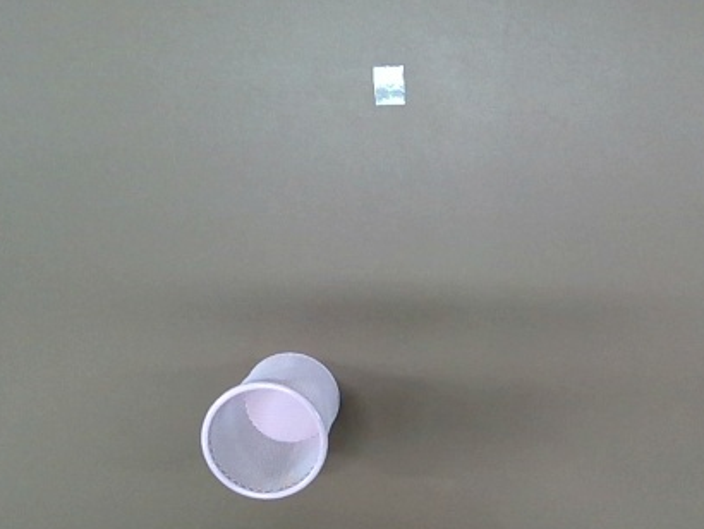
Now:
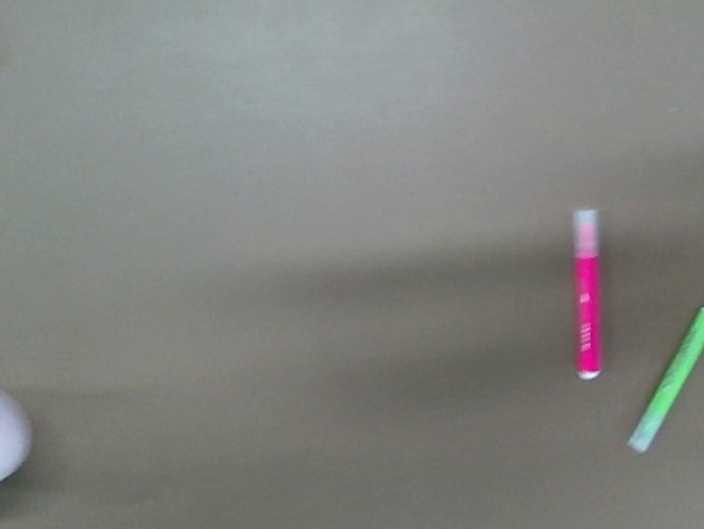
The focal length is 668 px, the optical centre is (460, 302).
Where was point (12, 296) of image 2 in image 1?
[358, 287]
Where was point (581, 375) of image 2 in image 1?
out of view
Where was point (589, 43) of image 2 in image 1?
out of view
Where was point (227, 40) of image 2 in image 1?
[576, 105]
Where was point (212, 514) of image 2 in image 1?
[470, 496]
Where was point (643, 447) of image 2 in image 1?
out of view
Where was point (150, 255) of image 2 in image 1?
[475, 269]
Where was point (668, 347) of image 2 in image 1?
out of view
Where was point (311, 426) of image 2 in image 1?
[570, 432]
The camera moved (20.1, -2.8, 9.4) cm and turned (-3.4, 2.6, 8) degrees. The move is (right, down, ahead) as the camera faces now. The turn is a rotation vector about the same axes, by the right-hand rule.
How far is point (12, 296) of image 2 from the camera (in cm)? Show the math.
In image 1: (358, 287)
Lens distortion: small
With the camera's turn undone = (358, 287) rotated by (3.4, -2.6, -8) degrees = (323, 264)
Shift in x = 323 - 12 = 311 px
Pixels from centre = 323 - 460 = -137 px
Depth = (focal length * move right - pixels from centre * move ahead) / shift = (668 * 20.1 - (-137) * 9.4) / 311 = (13426.8 - (-1287.8)) / 311 = 14714.6 / 311 = 47.3 cm
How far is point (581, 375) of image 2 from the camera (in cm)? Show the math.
In image 1: out of view, so can't triangulate
Estimated depth ~ 53.1 cm
